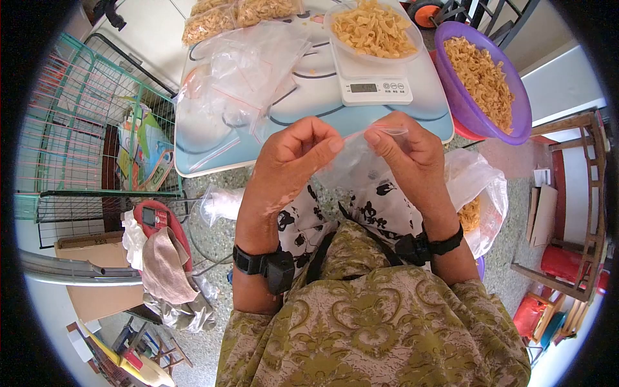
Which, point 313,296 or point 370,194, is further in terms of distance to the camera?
point 370,194

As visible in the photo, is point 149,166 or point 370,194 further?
point 149,166

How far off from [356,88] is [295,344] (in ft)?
1.27

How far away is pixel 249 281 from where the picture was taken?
25.3 cm

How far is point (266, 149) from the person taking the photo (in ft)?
0.67

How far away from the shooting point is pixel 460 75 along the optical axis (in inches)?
12.99

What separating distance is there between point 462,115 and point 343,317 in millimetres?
499

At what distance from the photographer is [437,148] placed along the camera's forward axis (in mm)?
177

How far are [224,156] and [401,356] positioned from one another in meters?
0.39

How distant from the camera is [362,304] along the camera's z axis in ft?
0.76

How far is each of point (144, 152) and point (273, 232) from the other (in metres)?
1.17

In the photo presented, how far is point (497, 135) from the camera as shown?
0.28 m

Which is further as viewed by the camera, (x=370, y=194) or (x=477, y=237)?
(x=477, y=237)

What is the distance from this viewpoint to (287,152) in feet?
0.67

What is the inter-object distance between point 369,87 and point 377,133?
175 millimetres

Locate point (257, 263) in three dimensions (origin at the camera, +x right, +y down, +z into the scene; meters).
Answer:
(-0.080, 0.094, 0.246)

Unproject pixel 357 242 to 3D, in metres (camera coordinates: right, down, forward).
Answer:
(0.077, 0.094, 0.373)

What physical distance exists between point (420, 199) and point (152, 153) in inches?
47.79

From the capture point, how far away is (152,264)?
38.9 centimetres

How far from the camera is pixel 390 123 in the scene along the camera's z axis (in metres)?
0.19

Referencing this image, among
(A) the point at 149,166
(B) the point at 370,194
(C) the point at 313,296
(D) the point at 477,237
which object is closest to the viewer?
(C) the point at 313,296

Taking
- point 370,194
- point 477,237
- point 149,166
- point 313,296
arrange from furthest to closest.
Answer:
point 149,166
point 477,237
point 370,194
point 313,296

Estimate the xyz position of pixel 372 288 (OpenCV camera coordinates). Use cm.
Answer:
(7.5, 13.0, 24.4)
